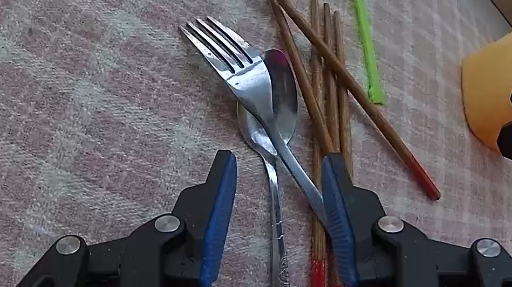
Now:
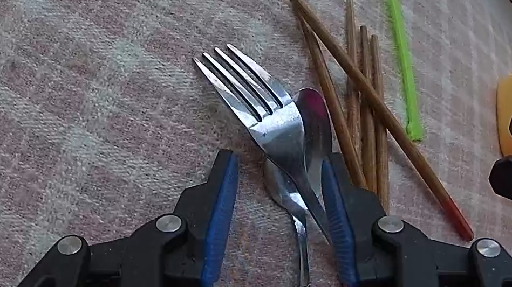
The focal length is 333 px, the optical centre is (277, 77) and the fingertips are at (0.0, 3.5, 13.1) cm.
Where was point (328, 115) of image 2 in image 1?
[293, 74]
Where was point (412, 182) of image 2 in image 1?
[375, 140]
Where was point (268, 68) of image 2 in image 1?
[243, 36]
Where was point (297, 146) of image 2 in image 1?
[264, 94]
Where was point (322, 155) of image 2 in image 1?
[288, 106]
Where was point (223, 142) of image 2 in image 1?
[204, 94]
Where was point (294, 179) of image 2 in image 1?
[266, 126]
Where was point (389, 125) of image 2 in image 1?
[351, 88]
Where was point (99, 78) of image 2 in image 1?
[102, 41]
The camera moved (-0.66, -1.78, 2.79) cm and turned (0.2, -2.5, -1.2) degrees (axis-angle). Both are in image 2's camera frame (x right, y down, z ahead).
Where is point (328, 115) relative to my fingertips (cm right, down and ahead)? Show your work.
Match in image 1: (293, 74)
Lens distortion: small
Corrected for the turn = (293, 74) rotated by (-0.2, 2.5, 1.2) degrees = (308, 76)
Disparity in y = 76 - 115 = -39 px
Pixels from centre = 76 - 77 = -1 px
Depth = (focal length * move down - pixels from centre * move ahead) / disparity = (333 * (-1.78) - (-1) * 2.79) / (-39) = (-592.74 - (-2.79)) / (-39) = -589.95 / (-39) = 15.1 cm
Right of the camera = (x - centre x) * depth / focal length = (328 - 277) * 15.1 / 333 = 2.3 cm
Down from the camera = (y - centre y) * depth / focal length = (115 - 77) * 15.1 / 333 = 1.7 cm
Offset = (right, down, depth) - fingertips = (2.3, 1.7, 15.1) - (0.0, 3.5, 13.1) = (2.3, -1.8, 2.0) cm
If I closed now, would that point be between the fingertips? no
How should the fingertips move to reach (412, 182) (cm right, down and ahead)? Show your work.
Match in image 1: (375, 140)
Lens distortion: too large to triangulate
Depth by eye: about 17.3 cm
Right of the camera: about 7.7 cm
Down from the camera: about 6.0 cm
Offset = (right, down, depth) - fingertips = (7.7, 6.0, 17.3) - (0.0, 3.5, 13.1) = (7.7, 2.5, 4.2) cm
If I closed now, would that point be between the fingertips? no
